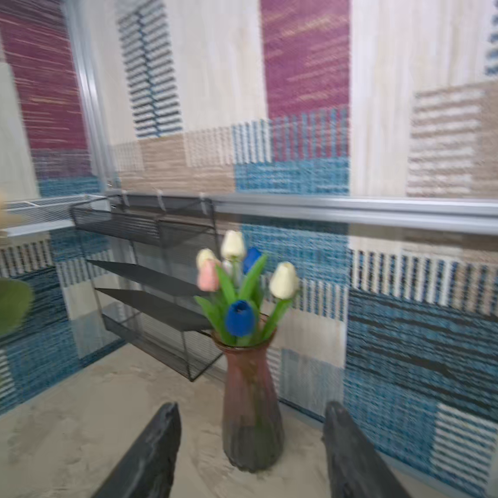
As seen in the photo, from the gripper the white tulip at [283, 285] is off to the right.
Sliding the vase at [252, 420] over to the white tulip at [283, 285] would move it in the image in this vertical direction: up.
